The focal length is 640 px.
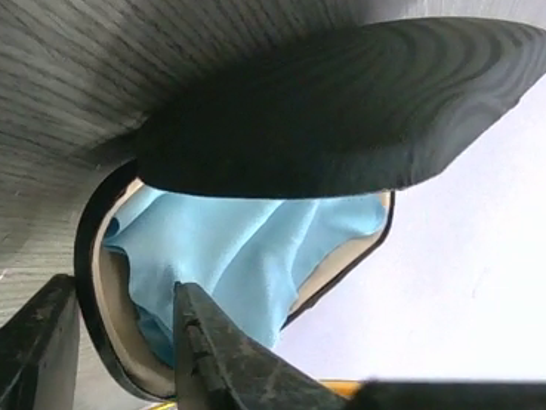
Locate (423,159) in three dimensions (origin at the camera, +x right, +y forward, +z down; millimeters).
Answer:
(28, 132, -9)

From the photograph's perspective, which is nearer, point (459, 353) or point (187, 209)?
point (187, 209)

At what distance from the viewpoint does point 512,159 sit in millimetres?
749

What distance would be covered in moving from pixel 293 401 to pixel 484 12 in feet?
1.09

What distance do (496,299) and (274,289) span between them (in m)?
0.62

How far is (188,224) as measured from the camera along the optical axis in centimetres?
15.7

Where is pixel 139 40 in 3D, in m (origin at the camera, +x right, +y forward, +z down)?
(-0.025, 0.118, -0.031)

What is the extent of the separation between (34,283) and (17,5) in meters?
0.10

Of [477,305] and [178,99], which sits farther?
[477,305]

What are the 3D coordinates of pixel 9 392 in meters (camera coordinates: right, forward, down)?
(-0.032, 0.073, 0.023)

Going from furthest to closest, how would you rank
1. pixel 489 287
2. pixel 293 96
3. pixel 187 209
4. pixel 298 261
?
pixel 489 287, pixel 298 261, pixel 187 209, pixel 293 96

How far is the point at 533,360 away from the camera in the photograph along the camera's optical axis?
73.4 centimetres

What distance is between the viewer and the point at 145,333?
0.494 ft

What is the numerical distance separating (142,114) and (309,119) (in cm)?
3.8

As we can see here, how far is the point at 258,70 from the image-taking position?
14.5cm

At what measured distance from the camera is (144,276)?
0.15 metres

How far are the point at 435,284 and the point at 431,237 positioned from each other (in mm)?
52

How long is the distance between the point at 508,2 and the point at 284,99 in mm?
312

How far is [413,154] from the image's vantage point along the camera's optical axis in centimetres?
13.0

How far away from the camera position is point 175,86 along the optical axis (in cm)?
14.3

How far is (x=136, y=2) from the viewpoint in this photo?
4.26 inches

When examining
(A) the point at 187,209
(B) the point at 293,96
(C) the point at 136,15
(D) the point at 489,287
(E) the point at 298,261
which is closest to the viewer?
(C) the point at 136,15
